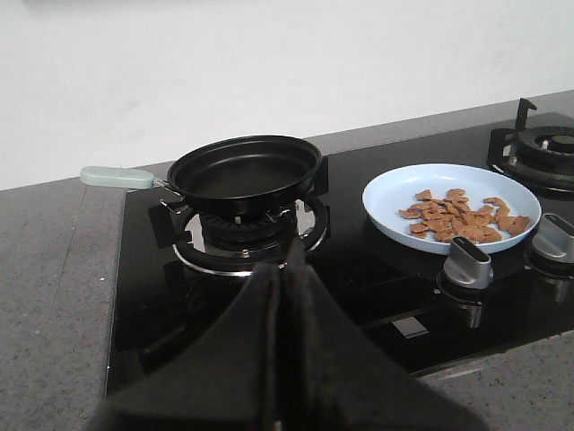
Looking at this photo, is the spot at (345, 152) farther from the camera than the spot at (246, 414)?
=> Yes.
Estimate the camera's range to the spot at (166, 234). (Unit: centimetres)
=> 46.4 centimeters.
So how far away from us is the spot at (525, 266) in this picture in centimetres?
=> 41.8 centimeters.
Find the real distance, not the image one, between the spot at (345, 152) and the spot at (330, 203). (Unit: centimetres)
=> 17.1 centimeters.
